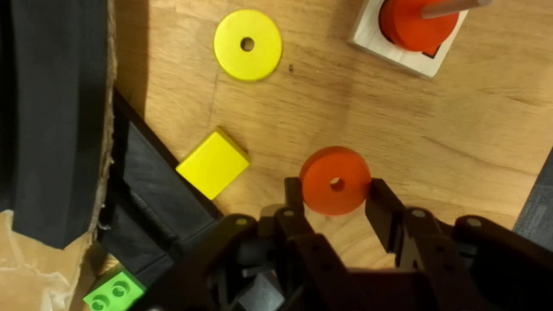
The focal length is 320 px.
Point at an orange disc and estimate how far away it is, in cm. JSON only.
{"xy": [335, 174], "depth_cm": 16.4}
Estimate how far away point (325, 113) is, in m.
0.193
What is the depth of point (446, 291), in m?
0.077
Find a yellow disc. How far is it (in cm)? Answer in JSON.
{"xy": [246, 26], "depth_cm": 16.7}
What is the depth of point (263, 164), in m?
0.200
